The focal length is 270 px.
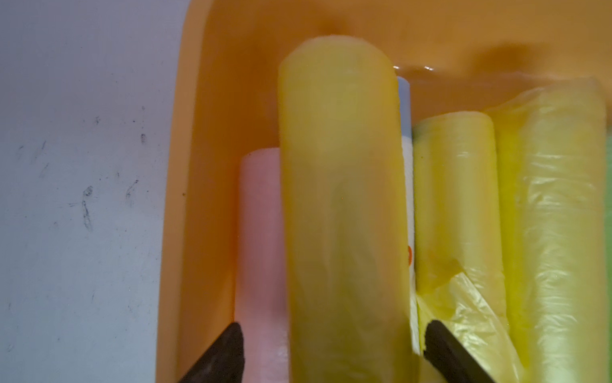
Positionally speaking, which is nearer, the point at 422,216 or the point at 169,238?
the point at 169,238

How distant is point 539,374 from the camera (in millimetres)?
121

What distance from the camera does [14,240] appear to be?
6.81 inches

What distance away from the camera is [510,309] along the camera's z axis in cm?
12.6

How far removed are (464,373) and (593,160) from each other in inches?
4.74

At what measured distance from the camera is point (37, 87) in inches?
7.02

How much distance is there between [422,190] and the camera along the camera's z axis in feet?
0.436

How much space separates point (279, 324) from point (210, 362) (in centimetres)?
4.6

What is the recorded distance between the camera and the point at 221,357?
0.277ft

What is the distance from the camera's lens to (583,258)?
0.376 feet

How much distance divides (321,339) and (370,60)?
8.2 cm

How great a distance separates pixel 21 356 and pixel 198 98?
0.596 ft

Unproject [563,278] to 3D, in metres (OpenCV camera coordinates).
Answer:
(0.122, 0.039, 0.116)

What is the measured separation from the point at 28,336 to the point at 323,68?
215 mm

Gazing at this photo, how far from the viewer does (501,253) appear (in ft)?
0.422

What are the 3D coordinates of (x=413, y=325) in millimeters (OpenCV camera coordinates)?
(51, 58, 122)

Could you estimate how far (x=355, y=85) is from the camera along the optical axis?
8.3cm

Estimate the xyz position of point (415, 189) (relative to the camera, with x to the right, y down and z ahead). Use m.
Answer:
(0.058, -0.001, 0.136)

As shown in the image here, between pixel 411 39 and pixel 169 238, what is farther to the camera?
pixel 411 39

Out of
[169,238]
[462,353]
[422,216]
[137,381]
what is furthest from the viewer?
[137,381]

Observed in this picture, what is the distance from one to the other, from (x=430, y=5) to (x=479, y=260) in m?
0.118

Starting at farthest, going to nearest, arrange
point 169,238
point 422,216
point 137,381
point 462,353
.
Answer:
1. point 137,381
2. point 422,216
3. point 169,238
4. point 462,353

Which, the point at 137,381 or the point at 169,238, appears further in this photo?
the point at 137,381
